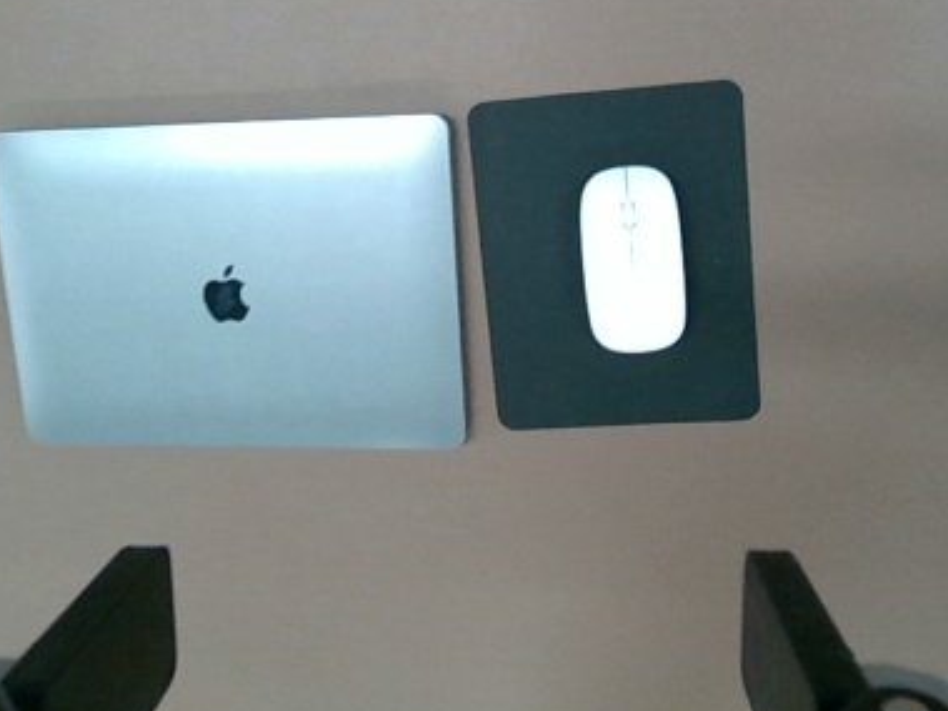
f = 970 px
Would you mind estimating how wide the white mouse is?
a. 5.7 cm
b. 8.9 cm
=> a
the silver laptop how wide
a. 21.0 cm
b. 32.6 cm
c. 50.7 cm
=> a
So how long's the white mouse?
a. 5.3 cm
b. 11.2 cm
c. 16.3 cm
d. 7.7 cm
=> b
